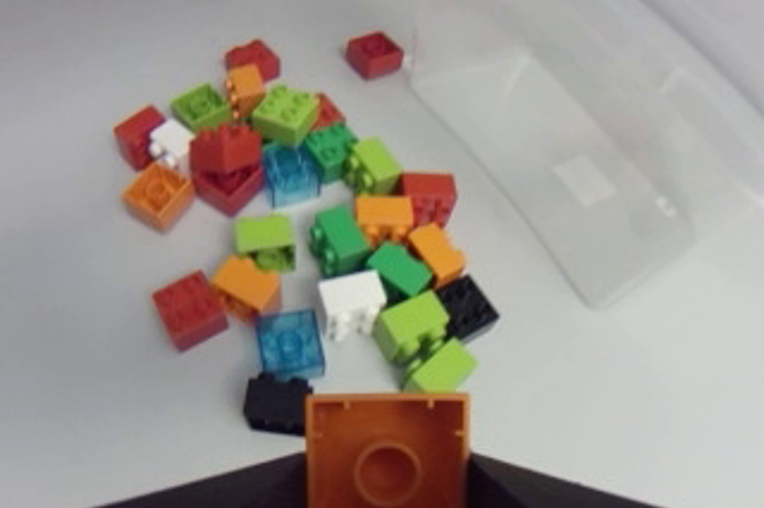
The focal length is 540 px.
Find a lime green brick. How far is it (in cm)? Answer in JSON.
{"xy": [409, 325], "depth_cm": 27.3}
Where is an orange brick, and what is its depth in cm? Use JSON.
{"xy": [387, 447], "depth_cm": 10.0}
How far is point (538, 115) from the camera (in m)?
0.281
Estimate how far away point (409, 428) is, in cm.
10.4
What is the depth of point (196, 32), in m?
0.390
